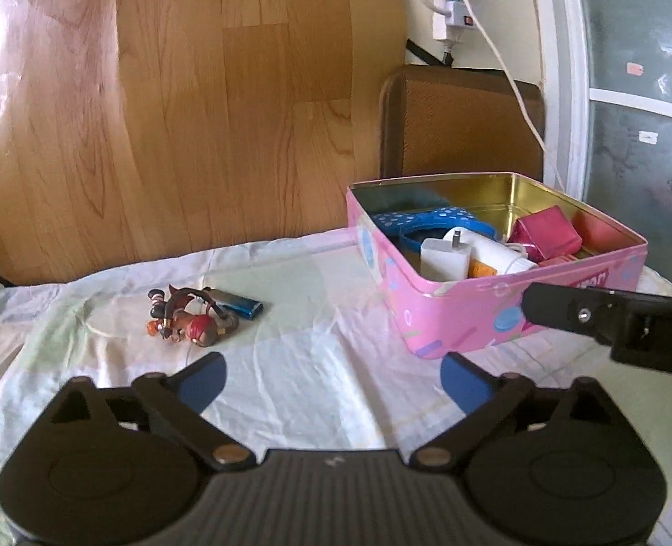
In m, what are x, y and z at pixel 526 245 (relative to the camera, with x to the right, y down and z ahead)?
(0.233, -0.033, 0.372)

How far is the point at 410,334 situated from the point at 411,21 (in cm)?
47.8

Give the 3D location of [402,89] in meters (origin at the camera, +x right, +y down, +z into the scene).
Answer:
(0.100, -0.275, 0.455)

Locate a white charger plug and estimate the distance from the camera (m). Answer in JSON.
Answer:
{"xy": [446, 258], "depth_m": 0.308}

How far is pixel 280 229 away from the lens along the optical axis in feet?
1.725

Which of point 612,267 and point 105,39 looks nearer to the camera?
point 612,267

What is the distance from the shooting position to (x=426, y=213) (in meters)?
0.491

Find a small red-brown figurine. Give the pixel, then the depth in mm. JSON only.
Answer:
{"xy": [189, 322], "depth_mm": 294}

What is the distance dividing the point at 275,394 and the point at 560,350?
0.241m

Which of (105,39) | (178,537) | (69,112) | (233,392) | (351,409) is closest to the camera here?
(178,537)

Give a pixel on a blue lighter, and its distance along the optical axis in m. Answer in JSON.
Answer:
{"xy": [242, 304], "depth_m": 0.341}

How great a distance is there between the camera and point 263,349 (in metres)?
0.290

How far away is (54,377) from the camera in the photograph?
0.245m

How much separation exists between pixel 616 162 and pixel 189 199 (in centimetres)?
72.6

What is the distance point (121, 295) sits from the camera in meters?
0.386

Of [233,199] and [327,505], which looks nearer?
[327,505]

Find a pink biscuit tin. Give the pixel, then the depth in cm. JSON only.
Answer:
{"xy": [459, 315], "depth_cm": 24.6}

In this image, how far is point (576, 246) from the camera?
1.231ft

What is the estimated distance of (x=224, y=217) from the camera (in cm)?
49.2

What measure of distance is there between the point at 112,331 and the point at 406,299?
310 millimetres

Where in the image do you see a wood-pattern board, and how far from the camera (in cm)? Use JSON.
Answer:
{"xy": [157, 118], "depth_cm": 38.6}

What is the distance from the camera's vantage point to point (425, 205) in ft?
1.747
